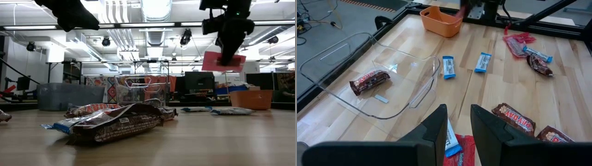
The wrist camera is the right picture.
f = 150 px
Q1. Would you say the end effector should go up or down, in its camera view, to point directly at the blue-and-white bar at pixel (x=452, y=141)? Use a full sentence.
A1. To be aimed dead at the blue-and-white bar at pixel (x=452, y=141), I should move in my camera view down.

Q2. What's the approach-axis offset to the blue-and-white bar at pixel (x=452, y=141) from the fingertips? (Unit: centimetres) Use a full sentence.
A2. Ignoring sideways offset, the blue-and-white bar at pixel (x=452, y=141) is ahead of the fingertips along the gripper's pointing direction by 13.5 centimeters.

